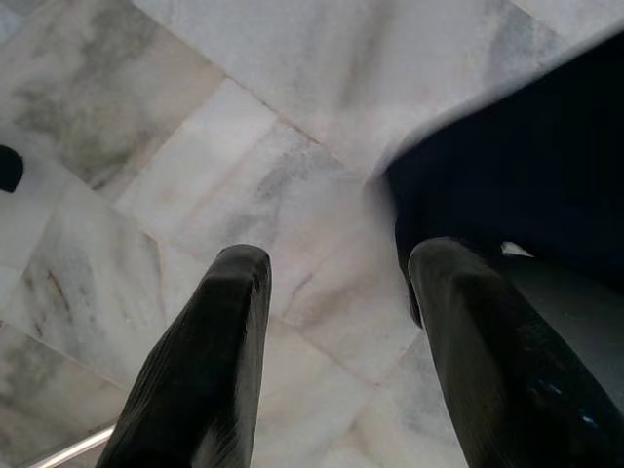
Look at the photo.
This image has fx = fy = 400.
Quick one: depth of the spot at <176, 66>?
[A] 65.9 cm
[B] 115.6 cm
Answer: [A] 65.9 cm
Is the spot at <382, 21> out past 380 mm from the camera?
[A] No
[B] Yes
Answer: [B] Yes
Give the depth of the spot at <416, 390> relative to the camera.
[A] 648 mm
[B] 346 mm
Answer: [A] 648 mm
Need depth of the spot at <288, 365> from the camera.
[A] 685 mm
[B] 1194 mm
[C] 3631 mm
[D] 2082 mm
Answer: [A] 685 mm
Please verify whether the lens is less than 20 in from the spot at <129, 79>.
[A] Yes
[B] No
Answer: [B] No
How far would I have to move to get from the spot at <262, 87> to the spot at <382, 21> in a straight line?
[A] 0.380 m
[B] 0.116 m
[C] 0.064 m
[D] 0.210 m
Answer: [D] 0.210 m
